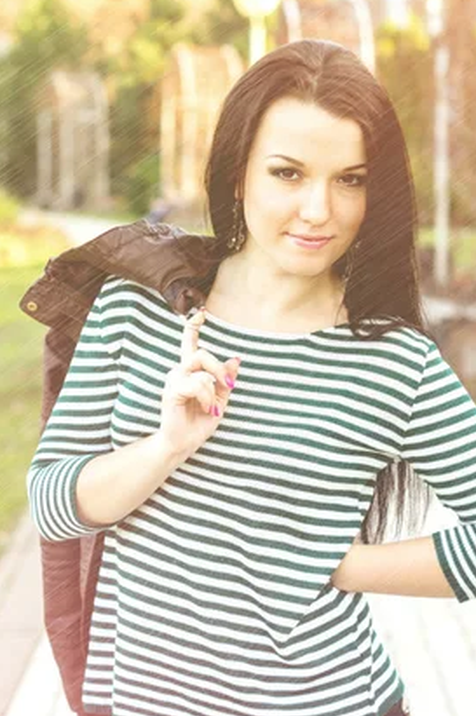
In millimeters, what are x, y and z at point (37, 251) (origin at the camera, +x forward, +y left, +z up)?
(20582, 2838, 1507)

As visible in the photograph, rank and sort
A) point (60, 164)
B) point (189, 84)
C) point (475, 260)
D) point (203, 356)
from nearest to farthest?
point (203, 356)
point (475, 260)
point (189, 84)
point (60, 164)

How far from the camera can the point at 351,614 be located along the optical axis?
5.86ft

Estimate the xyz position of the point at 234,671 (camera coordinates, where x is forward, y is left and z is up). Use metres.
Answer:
(1.75, 0.00, -0.38)

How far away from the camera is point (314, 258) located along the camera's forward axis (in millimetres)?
1763

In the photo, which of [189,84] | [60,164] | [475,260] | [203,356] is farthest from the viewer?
[60,164]

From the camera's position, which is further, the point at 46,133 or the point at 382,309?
the point at 46,133

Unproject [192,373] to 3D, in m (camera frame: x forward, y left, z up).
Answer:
(1.60, 0.05, -0.02)

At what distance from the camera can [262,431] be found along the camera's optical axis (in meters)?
1.72

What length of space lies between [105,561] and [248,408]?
31cm

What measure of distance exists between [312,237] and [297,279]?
0.07 m

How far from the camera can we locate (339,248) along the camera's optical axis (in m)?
1.78

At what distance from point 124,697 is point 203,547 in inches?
8.8

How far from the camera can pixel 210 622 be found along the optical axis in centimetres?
175

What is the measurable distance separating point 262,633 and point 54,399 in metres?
0.46

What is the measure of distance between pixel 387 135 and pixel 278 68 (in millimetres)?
155

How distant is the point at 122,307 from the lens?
180cm

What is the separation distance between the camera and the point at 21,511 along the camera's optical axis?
719 centimetres

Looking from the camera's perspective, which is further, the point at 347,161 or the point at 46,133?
the point at 46,133

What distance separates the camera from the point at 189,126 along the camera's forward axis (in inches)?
962

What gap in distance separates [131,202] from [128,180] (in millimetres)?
1686

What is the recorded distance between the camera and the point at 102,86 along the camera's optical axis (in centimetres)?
3590

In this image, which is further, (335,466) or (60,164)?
(60,164)
